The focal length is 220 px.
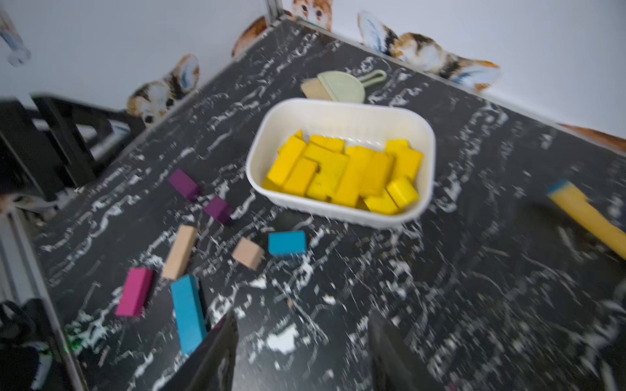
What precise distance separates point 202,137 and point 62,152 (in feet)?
0.952

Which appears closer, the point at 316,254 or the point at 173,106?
the point at 316,254

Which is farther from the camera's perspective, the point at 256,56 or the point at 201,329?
the point at 256,56

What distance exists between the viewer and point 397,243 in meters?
0.305

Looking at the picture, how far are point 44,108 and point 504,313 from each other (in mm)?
472

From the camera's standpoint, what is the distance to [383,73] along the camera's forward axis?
1.446 feet

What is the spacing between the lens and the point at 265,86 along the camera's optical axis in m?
0.482

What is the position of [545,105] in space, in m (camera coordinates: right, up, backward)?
(0.397, 0.142, -0.359)

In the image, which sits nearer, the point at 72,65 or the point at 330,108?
the point at 330,108

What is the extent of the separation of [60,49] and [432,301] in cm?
66.3

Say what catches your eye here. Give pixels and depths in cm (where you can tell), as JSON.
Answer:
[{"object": "yellow scoop", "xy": [589, 216]}, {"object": "white tub", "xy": [338, 107], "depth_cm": 33.7}, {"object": "yellow building blocks", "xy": [345, 172], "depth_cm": 31.3}]

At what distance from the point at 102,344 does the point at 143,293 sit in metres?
0.081

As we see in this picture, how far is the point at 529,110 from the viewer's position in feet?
1.211

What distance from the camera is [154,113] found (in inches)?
20.31

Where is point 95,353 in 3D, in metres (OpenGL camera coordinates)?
(-0.289, -0.201, -0.304)

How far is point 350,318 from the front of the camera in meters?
0.275

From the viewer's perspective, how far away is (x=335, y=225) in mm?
328

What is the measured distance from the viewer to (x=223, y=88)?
50.0cm
